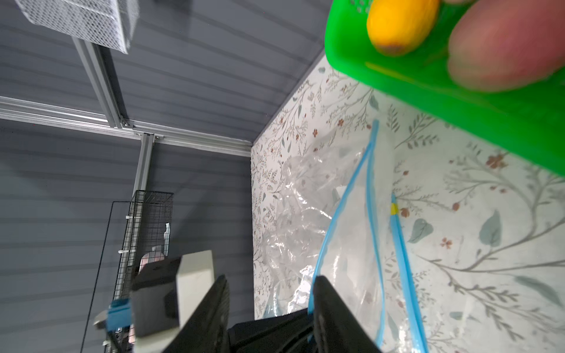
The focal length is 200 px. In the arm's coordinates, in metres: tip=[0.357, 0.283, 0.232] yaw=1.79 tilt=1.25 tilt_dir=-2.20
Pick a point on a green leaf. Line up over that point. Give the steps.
Green leaf: at (491, 231)
Where the gripper would land: (480, 268)
Gap right in the picture ~ 0.016 m
Gap up in the picture ~ 0.031 m
Picture right, in the arm's axes = (cos(yaw), sin(yaw)) = (cos(1.79), sin(1.79)) = (-0.217, 0.976)
Picture up, in the arm's axes = (-sin(yaw), cos(yaw)) = (-0.976, -0.217)
Move = gap right * picture right + gap up * picture up = 0.016 * (-0.217, 0.976) + 0.031 * (-0.976, -0.217) = (-0.034, 0.009) m
New position = tip + move = (0.357, 0.283) + (-0.034, 0.009) = (0.323, 0.292) m
Distance to move = sqrt((-0.034)**2 + 0.009**2) = 0.035 m
Already lined up (within 0.02 m)? 0.035 >= 0.02, so no
